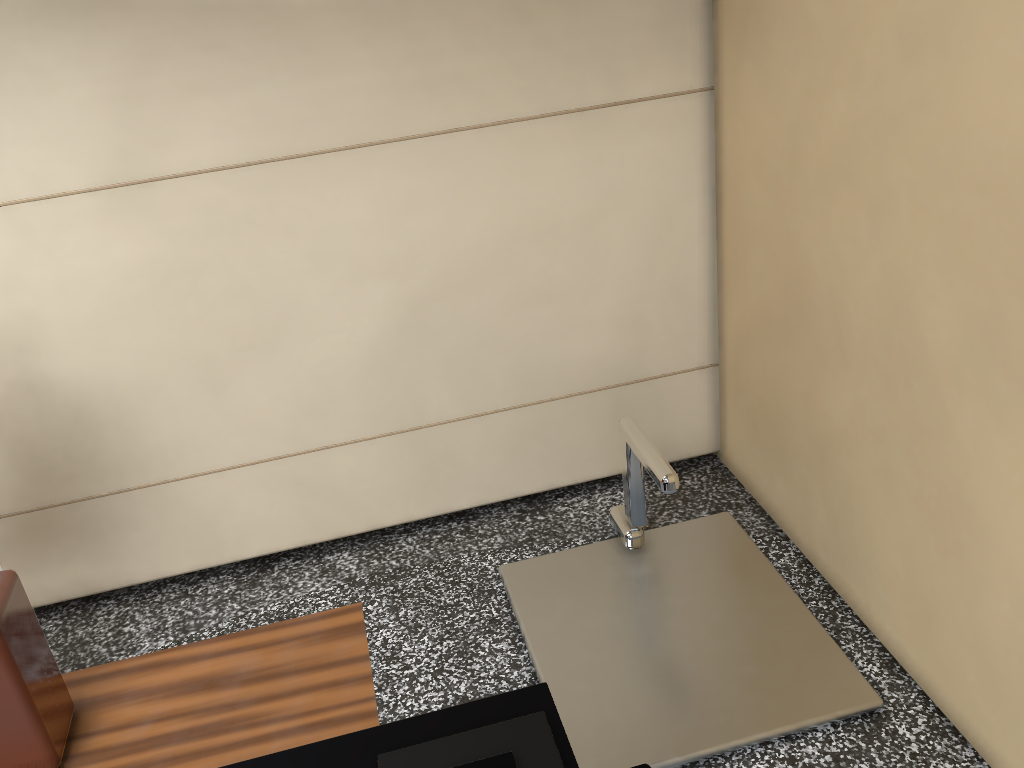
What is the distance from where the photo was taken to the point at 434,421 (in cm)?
172.6

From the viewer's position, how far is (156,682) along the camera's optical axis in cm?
152.1

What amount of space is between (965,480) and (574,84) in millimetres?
845

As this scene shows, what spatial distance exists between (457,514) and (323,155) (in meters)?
0.739

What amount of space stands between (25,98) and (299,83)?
38.6 cm

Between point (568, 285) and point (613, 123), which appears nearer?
point (613, 123)

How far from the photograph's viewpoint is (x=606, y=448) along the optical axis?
6.025 ft

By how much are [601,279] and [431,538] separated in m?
0.580

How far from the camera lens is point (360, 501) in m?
1.759

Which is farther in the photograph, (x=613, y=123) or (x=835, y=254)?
(x=613, y=123)

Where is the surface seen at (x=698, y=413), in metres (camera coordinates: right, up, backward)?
(0.365, -0.058, -1.852)

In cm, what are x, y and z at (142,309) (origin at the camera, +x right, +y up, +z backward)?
(-59.3, 12.0, -152.0)

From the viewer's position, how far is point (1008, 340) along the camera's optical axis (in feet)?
3.298

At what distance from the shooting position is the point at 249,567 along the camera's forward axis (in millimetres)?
1773

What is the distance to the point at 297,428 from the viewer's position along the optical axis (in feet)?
5.474

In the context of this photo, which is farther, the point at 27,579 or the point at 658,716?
the point at 27,579

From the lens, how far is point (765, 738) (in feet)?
4.169

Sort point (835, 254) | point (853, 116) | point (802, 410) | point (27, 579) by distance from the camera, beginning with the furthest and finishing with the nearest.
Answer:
1. point (27, 579)
2. point (802, 410)
3. point (835, 254)
4. point (853, 116)

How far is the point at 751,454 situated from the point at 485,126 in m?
0.764

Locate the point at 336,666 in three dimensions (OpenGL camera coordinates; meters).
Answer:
(-0.279, -0.450, -1.507)

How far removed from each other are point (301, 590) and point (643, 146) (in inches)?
38.59

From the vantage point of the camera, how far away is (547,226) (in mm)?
1621

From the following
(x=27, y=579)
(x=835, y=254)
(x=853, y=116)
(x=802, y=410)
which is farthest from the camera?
(x=27, y=579)
